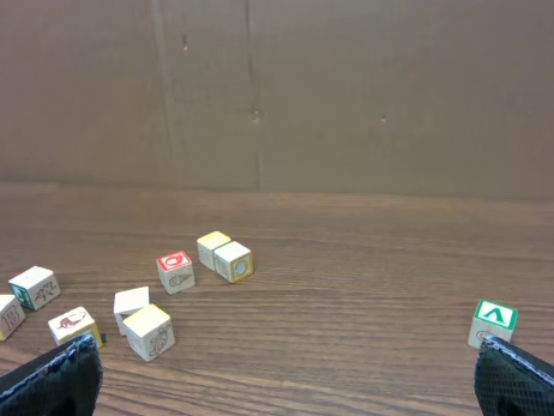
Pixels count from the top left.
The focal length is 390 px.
**Express the red-line drawing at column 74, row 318's location in a fingertip-centered frame whose axes match the camera (x right, y down, z forward). Units: millimetres.**
-185, 57, 244

